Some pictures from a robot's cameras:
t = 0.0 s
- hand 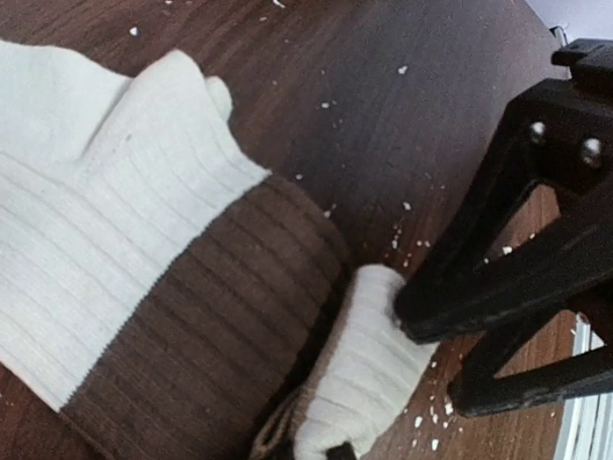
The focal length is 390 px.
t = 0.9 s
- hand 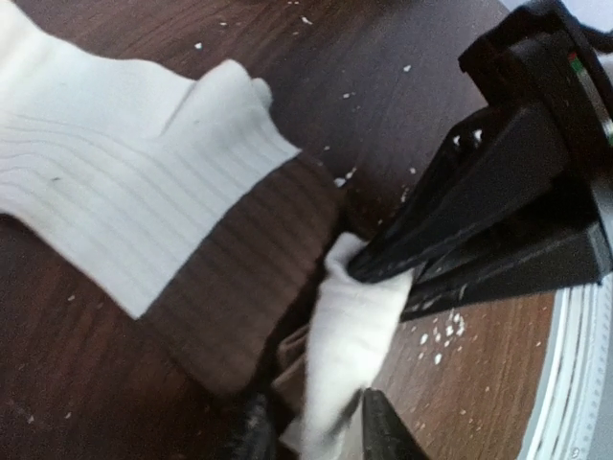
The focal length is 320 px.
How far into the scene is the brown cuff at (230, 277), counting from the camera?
10.1 cm

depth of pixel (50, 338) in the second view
7.7 cm

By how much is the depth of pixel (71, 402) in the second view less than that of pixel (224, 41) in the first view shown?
5.5 cm

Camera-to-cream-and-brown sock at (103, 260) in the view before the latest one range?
8.4 cm

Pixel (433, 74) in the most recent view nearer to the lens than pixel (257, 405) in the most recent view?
no

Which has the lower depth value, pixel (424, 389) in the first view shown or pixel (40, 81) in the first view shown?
pixel (40, 81) in the first view shown

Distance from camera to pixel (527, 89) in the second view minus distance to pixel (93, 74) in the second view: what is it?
-3.1 cm

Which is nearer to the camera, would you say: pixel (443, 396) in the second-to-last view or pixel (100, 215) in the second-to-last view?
pixel (100, 215) in the second-to-last view

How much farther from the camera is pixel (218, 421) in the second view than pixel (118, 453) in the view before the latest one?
2.1 cm

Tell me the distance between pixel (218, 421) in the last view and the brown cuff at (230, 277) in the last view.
5.0 cm

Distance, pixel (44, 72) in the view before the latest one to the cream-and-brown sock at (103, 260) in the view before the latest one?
5.7 cm

